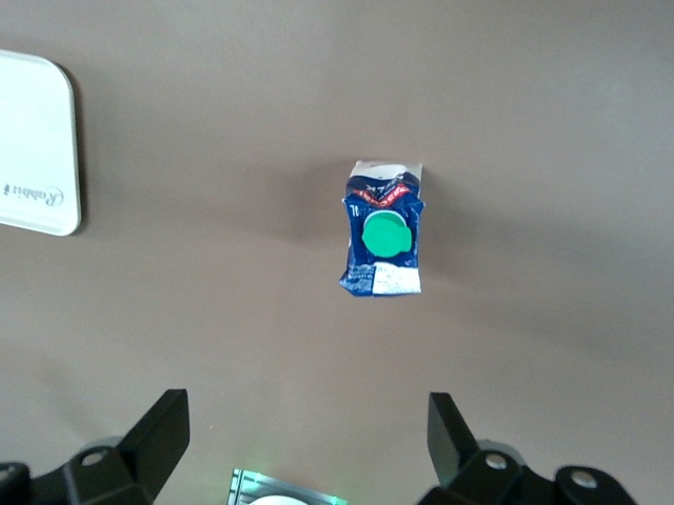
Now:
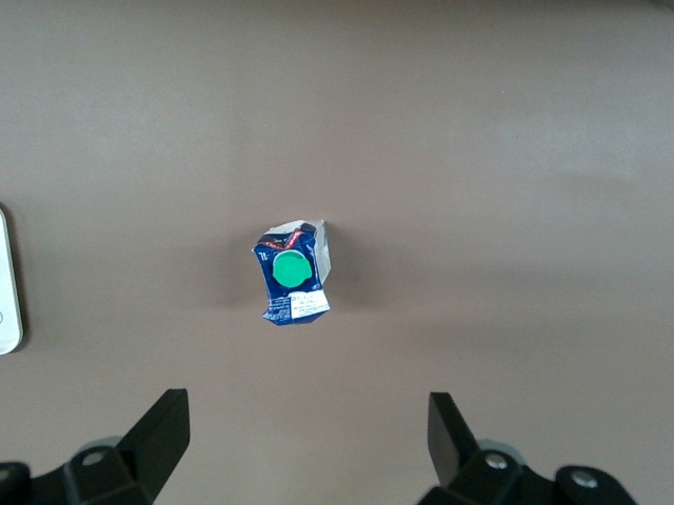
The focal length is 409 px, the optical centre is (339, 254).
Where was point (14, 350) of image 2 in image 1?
[71, 234]
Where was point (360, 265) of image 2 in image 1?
[451, 228]
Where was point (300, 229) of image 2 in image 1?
[403, 183]
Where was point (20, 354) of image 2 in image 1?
[76, 238]
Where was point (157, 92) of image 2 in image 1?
out of view
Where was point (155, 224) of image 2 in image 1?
[229, 130]
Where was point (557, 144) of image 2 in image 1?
out of view
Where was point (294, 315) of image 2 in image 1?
[376, 289]
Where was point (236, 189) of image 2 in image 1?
[328, 107]
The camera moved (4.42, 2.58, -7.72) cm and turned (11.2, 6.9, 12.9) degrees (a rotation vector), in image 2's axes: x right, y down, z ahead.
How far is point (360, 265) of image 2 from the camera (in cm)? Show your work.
Same point in image 1: (451, 228)
Lens distortion: small
Without the rotation = (451, 228) rotated by (-11.2, -6.9, -12.9) degrees = (400, 289)
Disparity in x = 400 - 360 = 40 px
Pixels from centre = 400 - 339 = 61 px
Depth = (focal length · move right - pixels from centre · move ahead) / disparity = (409 · 4.42 - 61 · (-7.72)) / 40 = (1807.78 - (-470.92)) / 40 = 2278.7 / 40 = 57.0 cm
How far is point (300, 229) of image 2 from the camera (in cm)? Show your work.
Same point in image 1: (403, 183)
Lens distortion: small
Without the rotation = (403, 183) rotated by (-11.2, -6.9, -12.9) degrees = (345, 257)
Disparity in x = 345 - 300 = 45 px
Pixels from centre = 345 - 339 = 6 px
Depth = (focal length · move right - pixels from centre · move ahead) / disparity = (409 · 4.42 - 6 · (-7.72)) / 45 = (1807.78 - (-46.32)) / 45 = 1854.1 / 45 = 41.2 cm
